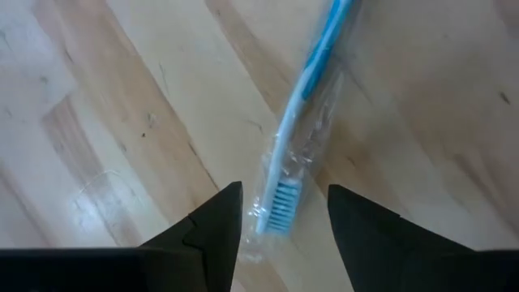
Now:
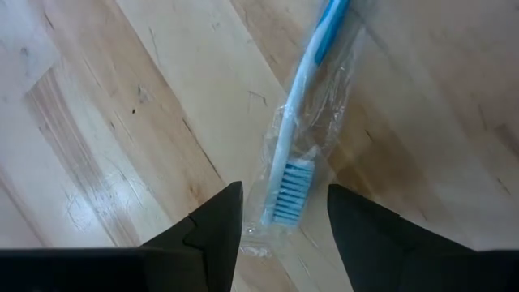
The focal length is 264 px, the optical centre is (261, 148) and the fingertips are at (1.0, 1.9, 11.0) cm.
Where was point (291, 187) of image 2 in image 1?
[282, 202]
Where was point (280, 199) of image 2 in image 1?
[272, 212]
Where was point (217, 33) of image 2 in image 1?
[219, 70]
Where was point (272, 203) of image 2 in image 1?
[266, 214]
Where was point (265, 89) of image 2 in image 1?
[260, 119]
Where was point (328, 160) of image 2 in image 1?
[315, 179]
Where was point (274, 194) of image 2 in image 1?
[268, 207]
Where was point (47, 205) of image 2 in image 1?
[56, 212]
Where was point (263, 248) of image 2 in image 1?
[258, 256]
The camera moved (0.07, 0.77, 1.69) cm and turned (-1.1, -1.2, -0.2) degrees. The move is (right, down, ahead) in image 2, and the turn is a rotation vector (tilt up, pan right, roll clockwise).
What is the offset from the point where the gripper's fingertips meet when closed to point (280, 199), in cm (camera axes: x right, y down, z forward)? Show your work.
Match in image 1: (272, 212)
Lens distortion: small
Corrected for the turn = (272, 212) rotated by (1.1, 1.2, 0.2) degrees = (277, 207)
Disparity in y = 207 − 199 = 8 px, too small to triangulate
Depth ≈ 10.6 cm
Right of the camera = (x − centre x) × depth ÷ focal length = (280 − 261) × 10.6 ÷ 264 = 0.8 cm
Down from the camera = (y − centre y) × depth ÷ focal length = (199 − 148) × 10.6 ÷ 264 = 2.0 cm
Offset = (right, down, depth) − fingertips = (0.8, 2.0, 10.6) − (1.0, 1.9, 11.0) = (-0.2, 0.1, -0.4) cm
Would closing now pinch that exact spot? yes
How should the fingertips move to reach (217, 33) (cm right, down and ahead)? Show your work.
Match in image 1: (219, 70)
Lens distortion: small
Corrected for the turn = (219, 70) rotated by (1.1, 1.2, 0.2) degrees = (225, 65)
Disparity in y = 65 − 33 = 32 px
Pixels from centre = 65 − 148 = -83 px
Depth = (focal length × move down − pixels from centre × move ahead) ÷ disparity = (264 × 0.77 − (-83) × 1.69) ÷ 32 = (203.28 − (-140.27)) ÷ 32 = 343.55 ÷ 32 = 10.7 cm
Right of the camera = (x − centre x) × depth ÷ focal length = (217 − 261) × 10.7 ÷ 264 = -1.8 cm
Down from the camera = (y − centre y) × depth ÷ focal length = (33 − 148) × 10.7 ÷ 264 = -4.7 cm
Offset = (right, down, depth) − fingertips = (-1.8, -4.7, 10.7) − (1.0, 1.9, 11.0) = (-2.8, -6.6, -0.3) cm
Would closing now pinch that exact spot? no
